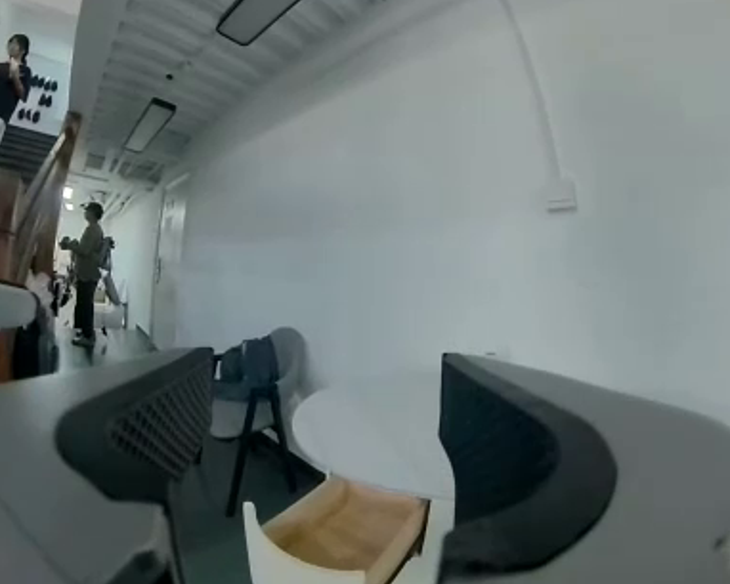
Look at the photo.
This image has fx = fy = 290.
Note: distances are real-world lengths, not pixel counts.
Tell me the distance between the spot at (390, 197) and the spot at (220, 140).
Approx. 6.3 ft
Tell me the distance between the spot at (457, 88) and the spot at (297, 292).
Approx. 4.0 ft
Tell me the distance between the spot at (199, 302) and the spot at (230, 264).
Approx. 2.0 ft
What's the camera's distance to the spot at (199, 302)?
Approx. 7.2 ft
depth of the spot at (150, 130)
Approx. 5.7 ft
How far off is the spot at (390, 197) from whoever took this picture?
Approx. 3.7 ft
